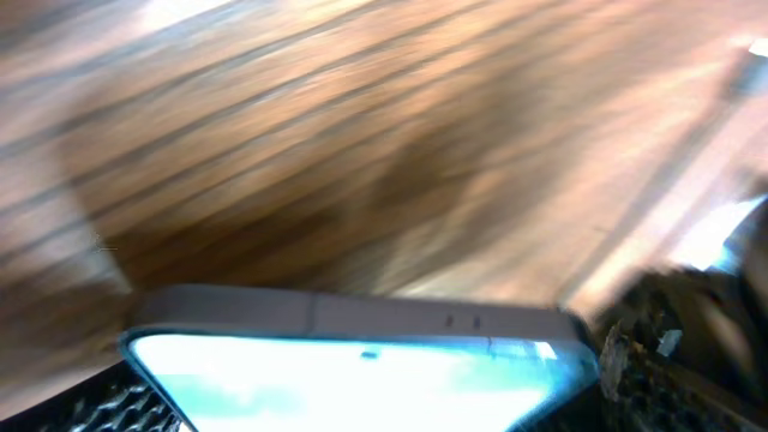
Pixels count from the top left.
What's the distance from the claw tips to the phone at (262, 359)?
32 millimeters.
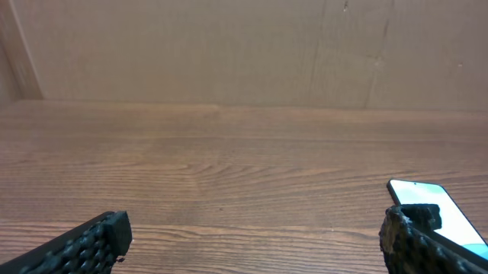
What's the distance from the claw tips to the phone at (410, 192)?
346 millimeters.
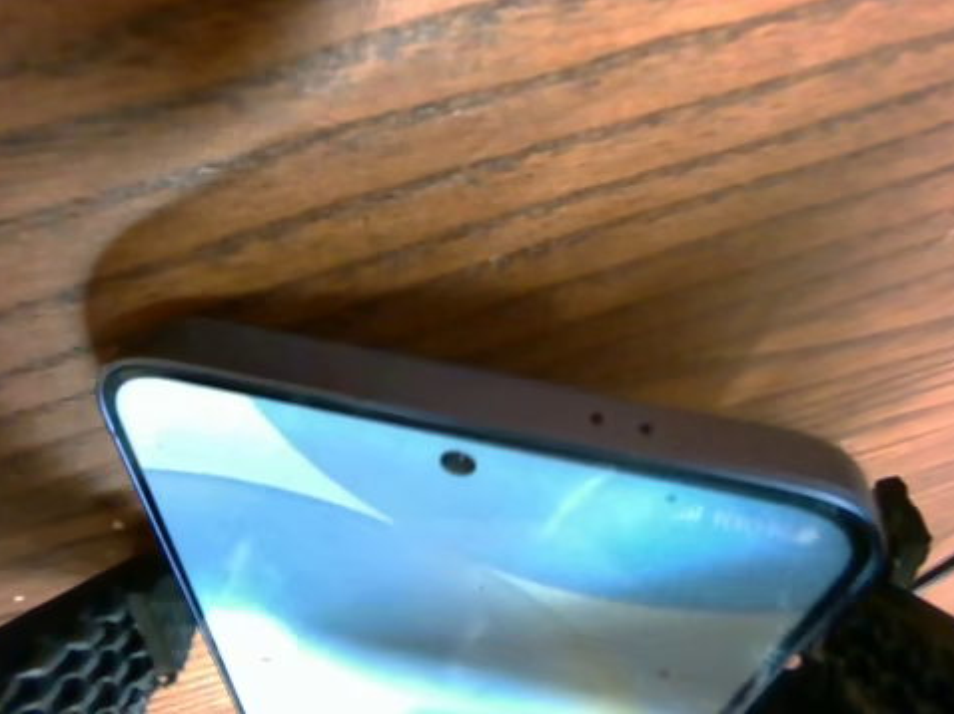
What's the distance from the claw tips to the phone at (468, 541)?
22 millimeters.
